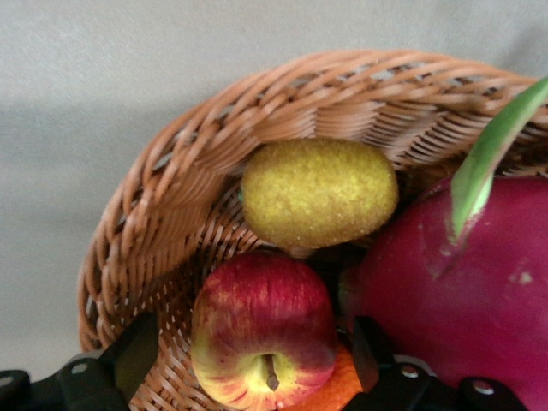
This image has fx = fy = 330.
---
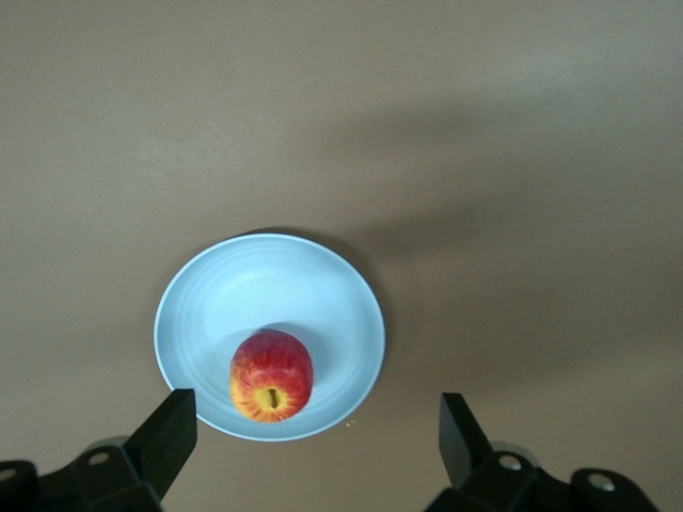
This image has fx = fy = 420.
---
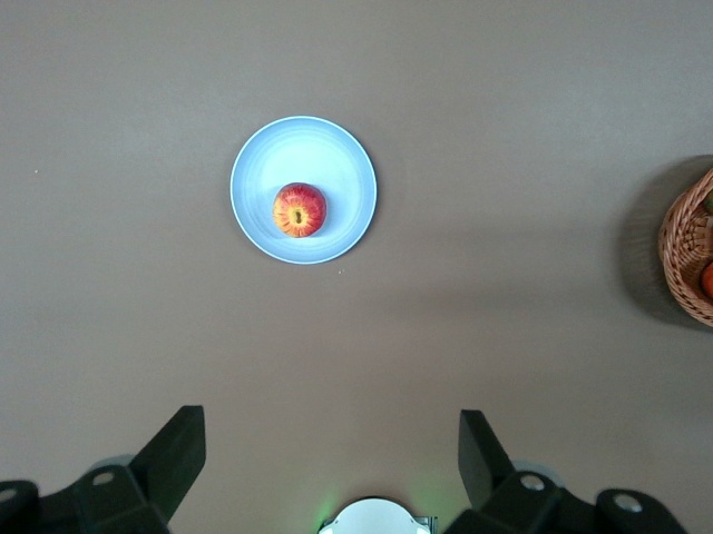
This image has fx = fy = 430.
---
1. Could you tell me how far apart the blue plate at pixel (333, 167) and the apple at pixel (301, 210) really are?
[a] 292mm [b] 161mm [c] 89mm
c
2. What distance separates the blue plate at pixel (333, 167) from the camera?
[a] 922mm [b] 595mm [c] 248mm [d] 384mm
b
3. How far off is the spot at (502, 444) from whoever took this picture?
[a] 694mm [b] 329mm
a
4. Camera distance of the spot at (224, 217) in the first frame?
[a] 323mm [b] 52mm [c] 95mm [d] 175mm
d
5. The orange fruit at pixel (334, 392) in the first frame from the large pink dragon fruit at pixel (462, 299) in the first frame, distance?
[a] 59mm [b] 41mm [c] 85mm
c
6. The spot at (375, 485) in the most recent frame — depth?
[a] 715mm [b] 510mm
a
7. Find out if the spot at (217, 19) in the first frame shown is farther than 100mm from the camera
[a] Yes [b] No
a
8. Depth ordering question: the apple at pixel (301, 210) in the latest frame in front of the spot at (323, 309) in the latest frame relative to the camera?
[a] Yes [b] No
a
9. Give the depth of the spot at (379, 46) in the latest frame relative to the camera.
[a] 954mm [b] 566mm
b
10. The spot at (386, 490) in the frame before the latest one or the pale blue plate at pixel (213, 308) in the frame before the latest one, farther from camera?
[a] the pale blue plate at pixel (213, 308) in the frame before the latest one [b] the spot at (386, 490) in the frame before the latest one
b
